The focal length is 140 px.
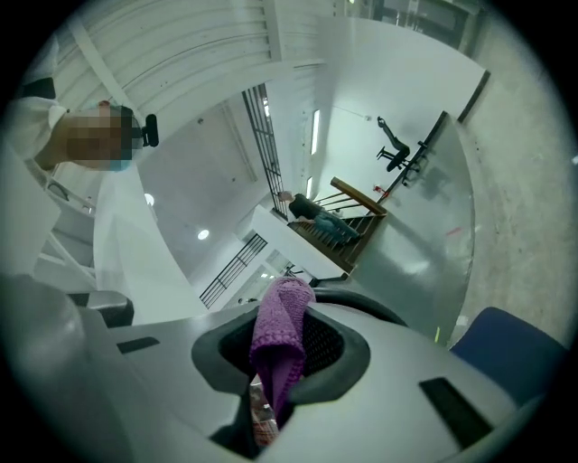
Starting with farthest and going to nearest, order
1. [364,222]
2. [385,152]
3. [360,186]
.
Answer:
[360,186], [364,222], [385,152]

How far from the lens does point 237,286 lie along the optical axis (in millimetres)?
5644

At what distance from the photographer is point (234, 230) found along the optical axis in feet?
23.405

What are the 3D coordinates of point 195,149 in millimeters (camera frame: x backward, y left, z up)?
(-3690, 3019, 2834)

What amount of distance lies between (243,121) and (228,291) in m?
7.074

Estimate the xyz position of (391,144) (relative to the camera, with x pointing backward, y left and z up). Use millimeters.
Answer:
(-2014, -2100, 1772)

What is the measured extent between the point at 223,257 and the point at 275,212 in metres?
3.394

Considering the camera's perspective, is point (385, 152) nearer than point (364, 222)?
Yes

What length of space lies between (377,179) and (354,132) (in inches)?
49.30

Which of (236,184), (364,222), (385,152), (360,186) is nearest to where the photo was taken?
(385,152)

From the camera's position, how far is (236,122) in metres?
4.109

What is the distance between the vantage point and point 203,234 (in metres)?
5.391

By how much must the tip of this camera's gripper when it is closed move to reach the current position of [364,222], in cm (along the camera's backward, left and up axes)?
(-238.6, -157.9, 28.8)

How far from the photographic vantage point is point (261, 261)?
5.922 m

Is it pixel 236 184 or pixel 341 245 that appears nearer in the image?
pixel 341 245

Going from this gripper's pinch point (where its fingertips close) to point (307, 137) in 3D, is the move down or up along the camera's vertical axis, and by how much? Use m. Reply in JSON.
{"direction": "up", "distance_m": 2.453}

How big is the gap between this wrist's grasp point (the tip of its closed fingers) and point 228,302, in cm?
672.1

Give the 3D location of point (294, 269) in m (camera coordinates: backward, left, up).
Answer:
(-4.235, -0.301, -1.113)

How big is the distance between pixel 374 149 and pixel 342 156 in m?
0.878

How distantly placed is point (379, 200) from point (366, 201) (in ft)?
4.956

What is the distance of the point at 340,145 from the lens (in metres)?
2.896

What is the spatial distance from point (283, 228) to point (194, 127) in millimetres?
4414

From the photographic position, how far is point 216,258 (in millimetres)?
6309

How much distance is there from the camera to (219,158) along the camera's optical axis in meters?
4.611

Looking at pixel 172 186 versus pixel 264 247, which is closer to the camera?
pixel 172 186

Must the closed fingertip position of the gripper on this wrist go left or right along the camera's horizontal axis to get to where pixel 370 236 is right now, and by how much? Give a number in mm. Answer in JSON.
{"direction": "right", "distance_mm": 1512}

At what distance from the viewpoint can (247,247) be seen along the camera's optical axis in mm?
6325
